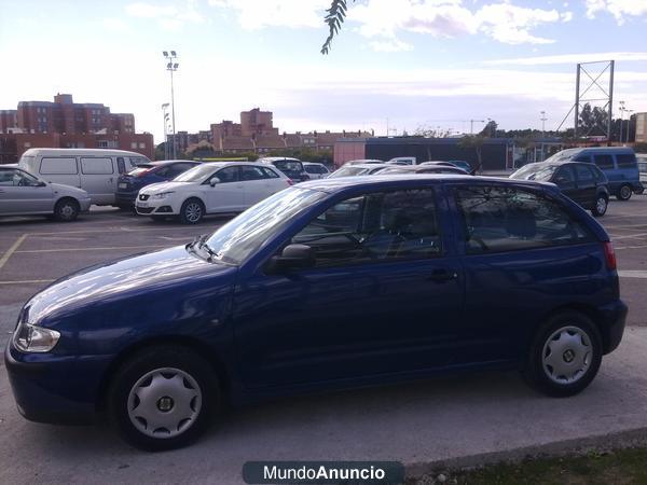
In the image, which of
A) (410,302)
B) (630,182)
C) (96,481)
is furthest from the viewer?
(630,182)

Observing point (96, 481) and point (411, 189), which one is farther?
point (411, 189)

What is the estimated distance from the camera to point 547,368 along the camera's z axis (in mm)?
4852

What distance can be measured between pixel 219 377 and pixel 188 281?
0.62m

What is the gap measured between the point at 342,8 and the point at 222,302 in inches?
79.0

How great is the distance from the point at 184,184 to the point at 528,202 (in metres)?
13.1

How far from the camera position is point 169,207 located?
16781 mm

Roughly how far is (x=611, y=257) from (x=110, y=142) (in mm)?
59788

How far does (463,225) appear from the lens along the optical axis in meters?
4.70

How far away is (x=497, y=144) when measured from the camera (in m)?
66.2

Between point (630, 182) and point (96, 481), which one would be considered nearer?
point (96, 481)

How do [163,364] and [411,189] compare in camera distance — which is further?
[411,189]

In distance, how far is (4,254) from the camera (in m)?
11.8

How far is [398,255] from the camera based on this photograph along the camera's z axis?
14.8 feet

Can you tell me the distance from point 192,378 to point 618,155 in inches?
998

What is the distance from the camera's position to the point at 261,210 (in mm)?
5211

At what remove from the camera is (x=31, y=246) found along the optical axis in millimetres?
12930

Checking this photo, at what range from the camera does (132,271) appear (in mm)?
4555

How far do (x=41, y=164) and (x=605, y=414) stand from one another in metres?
18.1

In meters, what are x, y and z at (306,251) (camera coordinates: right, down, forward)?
(-0.10, 0.06, 4.16)

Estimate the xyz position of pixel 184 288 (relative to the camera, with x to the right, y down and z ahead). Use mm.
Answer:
(-822, 272, 4098)

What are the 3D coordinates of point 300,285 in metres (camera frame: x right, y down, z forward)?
(-0.14, 0.26, 4.21)

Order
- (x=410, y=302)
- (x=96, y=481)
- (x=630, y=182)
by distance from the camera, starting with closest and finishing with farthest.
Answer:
(x=96, y=481)
(x=410, y=302)
(x=630, y=182)
